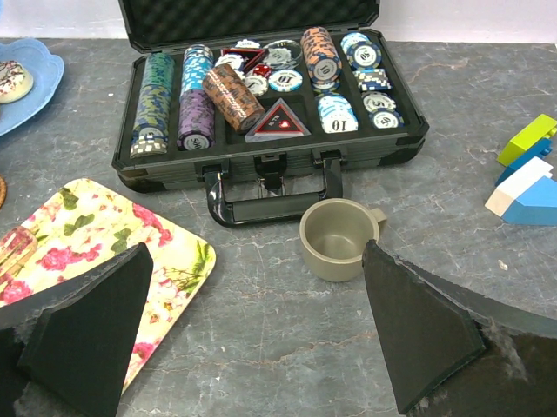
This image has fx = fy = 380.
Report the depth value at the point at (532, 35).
22.5 inches.
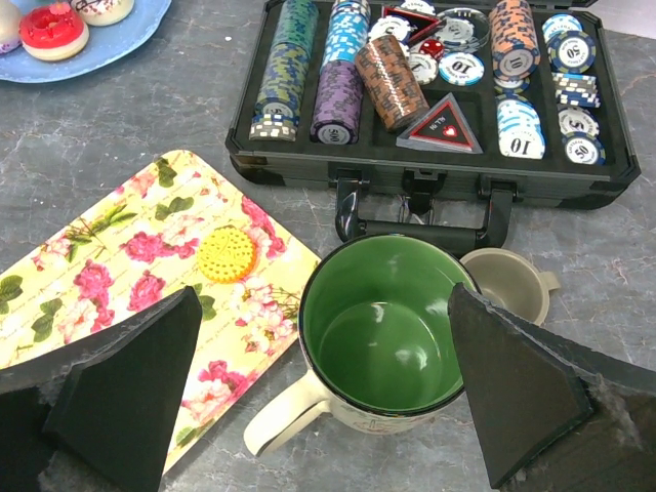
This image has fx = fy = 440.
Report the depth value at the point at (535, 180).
13.8 inches.
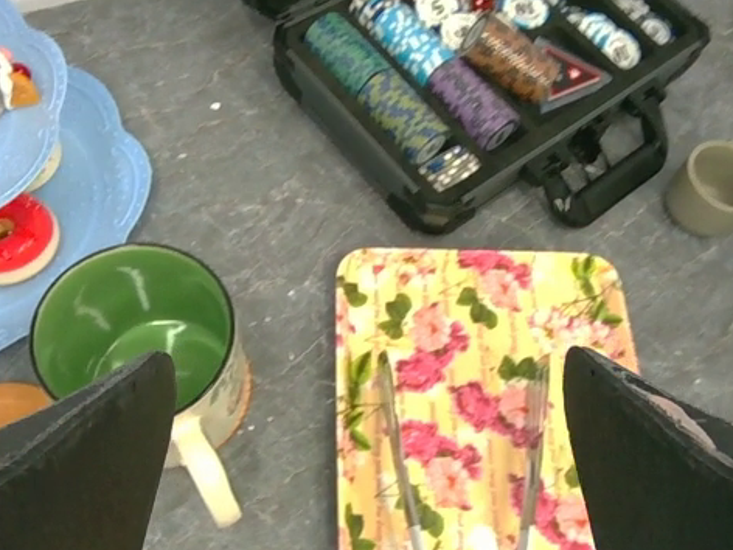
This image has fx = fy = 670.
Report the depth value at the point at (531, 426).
18.0 inches.
